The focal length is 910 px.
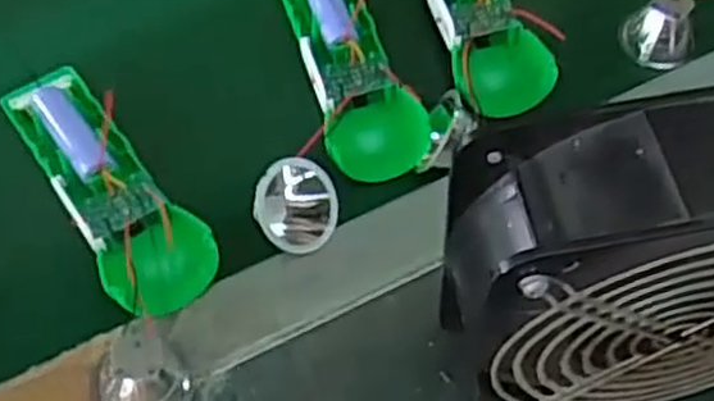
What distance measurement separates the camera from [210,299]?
1.370ft

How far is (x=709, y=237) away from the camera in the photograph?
0.880 feet

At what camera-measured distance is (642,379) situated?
34.8 centimetres

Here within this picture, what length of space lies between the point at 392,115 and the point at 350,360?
126 millimetres

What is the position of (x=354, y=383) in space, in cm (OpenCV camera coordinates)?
(-0.1, 8.0, 39.6)

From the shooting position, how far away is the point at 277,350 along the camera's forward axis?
0.40m

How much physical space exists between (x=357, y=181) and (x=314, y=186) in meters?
0.03

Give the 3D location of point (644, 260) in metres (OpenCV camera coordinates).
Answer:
(0.086, 0.018, 0.271)

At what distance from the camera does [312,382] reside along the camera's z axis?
0.40 m

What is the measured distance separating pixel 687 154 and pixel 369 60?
0.22m

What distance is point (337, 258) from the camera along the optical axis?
429 millimetres

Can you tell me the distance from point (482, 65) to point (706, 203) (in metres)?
0.23

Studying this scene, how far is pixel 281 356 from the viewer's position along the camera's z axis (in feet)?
1.32

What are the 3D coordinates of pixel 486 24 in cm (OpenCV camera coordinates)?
(6.6, -8.9, 46.5)

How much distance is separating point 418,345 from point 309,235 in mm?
73

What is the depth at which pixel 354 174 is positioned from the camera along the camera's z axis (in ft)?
1.49

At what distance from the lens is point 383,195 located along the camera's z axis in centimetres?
44.0

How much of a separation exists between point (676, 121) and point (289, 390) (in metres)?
0.20
